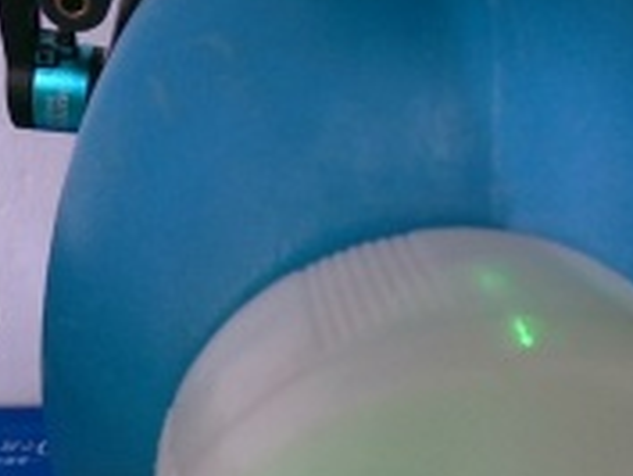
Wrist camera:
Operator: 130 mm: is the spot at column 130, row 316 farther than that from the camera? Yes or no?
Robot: No
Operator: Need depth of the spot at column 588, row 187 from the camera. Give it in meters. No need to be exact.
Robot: Its depth is about 0.08 m.
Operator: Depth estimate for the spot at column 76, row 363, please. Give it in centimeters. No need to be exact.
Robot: About 8 cm from the camera.
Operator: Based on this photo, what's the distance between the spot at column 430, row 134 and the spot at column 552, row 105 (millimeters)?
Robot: I get 12 mm.
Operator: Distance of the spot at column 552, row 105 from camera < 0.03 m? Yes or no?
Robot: No
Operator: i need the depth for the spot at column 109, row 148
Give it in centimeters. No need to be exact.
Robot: I'd estimate 8 cm.
